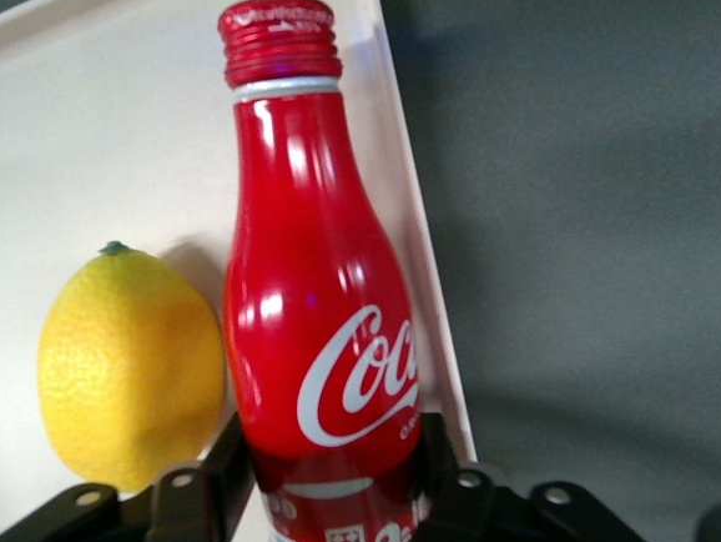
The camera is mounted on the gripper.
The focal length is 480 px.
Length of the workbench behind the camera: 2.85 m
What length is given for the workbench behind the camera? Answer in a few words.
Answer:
2.85 m
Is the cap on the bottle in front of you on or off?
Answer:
The cap is on
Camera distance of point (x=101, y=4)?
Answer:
Point (x=101, y=4) appears at a camera distance of 16.6 cm.
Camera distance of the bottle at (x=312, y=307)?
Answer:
Along the camera's viewing axis, the bottle at (x=312, y=307) is 11.3 cm out.
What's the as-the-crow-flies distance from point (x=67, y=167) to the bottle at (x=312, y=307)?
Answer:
Between point (x=67, y=167) and the bottle at (x=312, y=307), the distance is 13.1 cm.
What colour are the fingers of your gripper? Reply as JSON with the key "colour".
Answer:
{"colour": "black"}
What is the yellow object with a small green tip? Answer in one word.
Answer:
Lemon
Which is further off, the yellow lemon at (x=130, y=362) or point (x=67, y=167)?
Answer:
Out of the yellow lemon at (x=130, y=362) and point (x=67, y=167), the one further from the camera is point (x=67, y=167).
